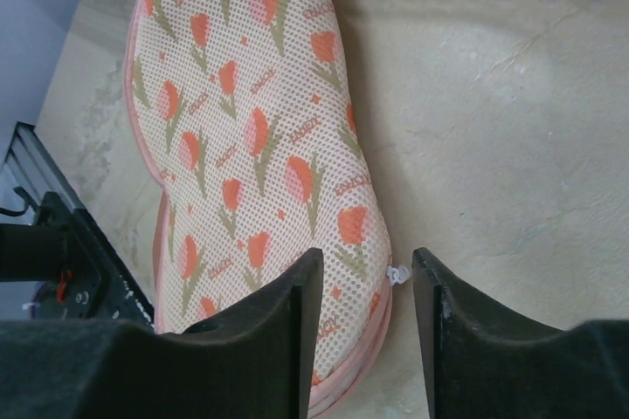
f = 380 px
find the forward offset of the laundry bag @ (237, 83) from the fingertips along the gripper's axis
A. 7.3 cm B. 14.1 cm
B
Relative to the hand, does the laundry bag fall on the left or right?
A. left B. right
A
